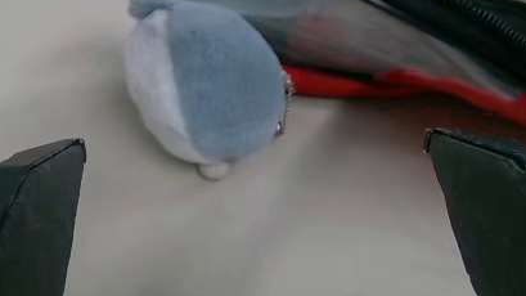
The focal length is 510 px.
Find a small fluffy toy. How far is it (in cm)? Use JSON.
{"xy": [208, 85], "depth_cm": 20.0}
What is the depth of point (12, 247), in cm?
6.8
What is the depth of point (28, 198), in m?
0.075
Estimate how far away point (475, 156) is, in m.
0.087
